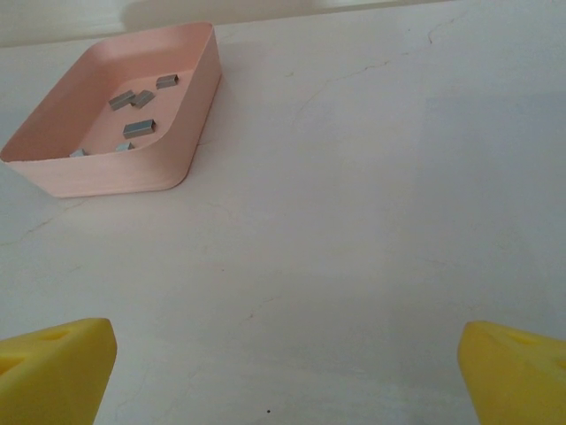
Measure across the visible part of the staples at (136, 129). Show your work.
True span ~ 2.9 cm
Endpoints: (123, 132), (155, 125)
Span in the image = sqrt((155 - 123)**2 + (132 - 125)**2) = 33 px
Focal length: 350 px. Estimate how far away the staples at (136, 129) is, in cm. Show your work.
Distance from the camera = focal length * true span / span in the image = 350 * 2.9 / 33 = 30.8 cm
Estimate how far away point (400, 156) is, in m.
0.224
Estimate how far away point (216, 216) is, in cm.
22.2
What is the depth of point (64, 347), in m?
0.074
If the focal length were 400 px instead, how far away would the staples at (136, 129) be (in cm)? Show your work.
Distance from the camera = focal length * true span / span in the image = 400 * 2.9 / 33 = 35.2 cm
